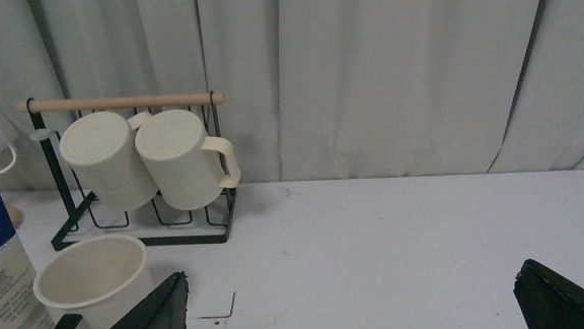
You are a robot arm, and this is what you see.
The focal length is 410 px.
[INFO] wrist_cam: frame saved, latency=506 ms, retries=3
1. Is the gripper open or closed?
The gripper is open, with its dark fingers spread wide apart.
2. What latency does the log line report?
506 ms
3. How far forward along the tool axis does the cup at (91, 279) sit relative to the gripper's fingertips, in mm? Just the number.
222
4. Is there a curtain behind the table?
Yes, there is.
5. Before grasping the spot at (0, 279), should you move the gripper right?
No.
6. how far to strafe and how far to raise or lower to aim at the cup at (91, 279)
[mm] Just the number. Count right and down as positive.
(-219, 214)
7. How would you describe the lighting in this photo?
The lighting is soft and fairly even, with no harsh shadows.
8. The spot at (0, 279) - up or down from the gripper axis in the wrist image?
down
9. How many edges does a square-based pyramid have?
Eight edges
